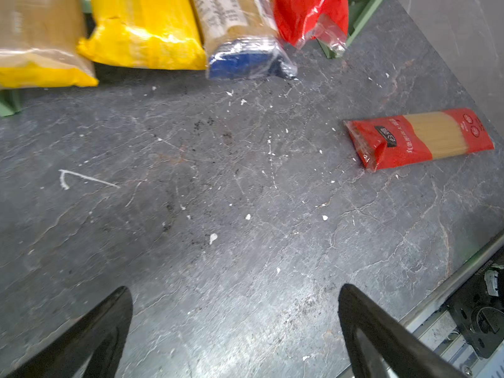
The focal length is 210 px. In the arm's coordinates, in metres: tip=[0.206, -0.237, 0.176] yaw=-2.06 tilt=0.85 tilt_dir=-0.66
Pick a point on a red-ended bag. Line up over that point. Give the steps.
Red-ended bag: pixel (306, 19)
Where the gripper would land: (207, 281)
Gap right in the image ≈ 0.066 m
Gap up in the image ≈ 0.202 m
Image right, in the arm's axes = (cos(yaw), sin(yaw)) = (cos(-2.06), sin(-2.06)) = (-0.470, -0.883)
Image up, in the arm's axes = (-sin(yaw), cos(yaw)) = (0.883, -0.470)
Move = gap right * image right + gap up * image up = 0.066 * (-0.470, -0.883) + 0.202 * (0.883, -0.470) = (0.147, -0.153) m
Target = tip + move = (0.206, -0.237) + (0.147, -0.153) = (0.353, -0.390) m
Length of the move = sqrt(0.147^2 + (-0.153)^2) = 0.212 m
Lined up already (within 0.02 m)? 0.212 >= 0.02, so no
